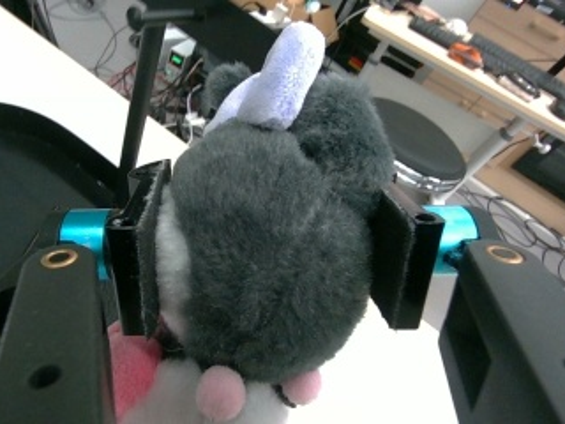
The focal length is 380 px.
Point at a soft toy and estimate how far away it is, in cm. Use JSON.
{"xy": [272, 189], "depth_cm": 8.8}
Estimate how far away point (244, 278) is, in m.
0.089
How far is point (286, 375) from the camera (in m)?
0.093
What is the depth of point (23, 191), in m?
0.291
